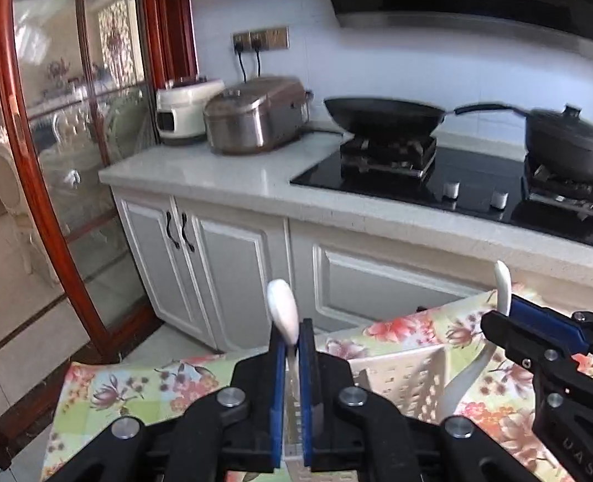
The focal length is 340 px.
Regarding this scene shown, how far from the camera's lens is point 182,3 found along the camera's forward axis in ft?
3.870

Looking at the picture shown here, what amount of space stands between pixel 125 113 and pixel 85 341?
112.6cm

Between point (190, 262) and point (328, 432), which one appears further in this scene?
point (190, 262)

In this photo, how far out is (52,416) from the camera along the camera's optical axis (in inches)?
42.22

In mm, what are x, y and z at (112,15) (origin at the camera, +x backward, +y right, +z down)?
(-1042, -763, -948)

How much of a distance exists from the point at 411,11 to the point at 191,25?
0.983 metres

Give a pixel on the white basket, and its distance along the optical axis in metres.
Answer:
(395,382), 0.285 metres

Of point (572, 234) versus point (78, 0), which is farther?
point (78, 0)

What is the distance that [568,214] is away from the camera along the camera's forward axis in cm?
55.8

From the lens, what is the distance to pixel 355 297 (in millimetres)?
757

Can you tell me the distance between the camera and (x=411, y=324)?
1.612 feet

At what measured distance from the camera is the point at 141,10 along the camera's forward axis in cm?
112.1

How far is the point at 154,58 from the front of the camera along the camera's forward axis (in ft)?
4.079

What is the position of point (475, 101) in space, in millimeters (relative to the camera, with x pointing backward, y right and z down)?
(-894, 556, -434)

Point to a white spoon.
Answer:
(282, 312)

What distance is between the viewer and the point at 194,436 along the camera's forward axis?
0.062 m

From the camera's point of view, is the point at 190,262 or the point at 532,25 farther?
the point at 190,262

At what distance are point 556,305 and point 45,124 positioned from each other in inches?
61.99

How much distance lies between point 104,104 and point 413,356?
142.8cm
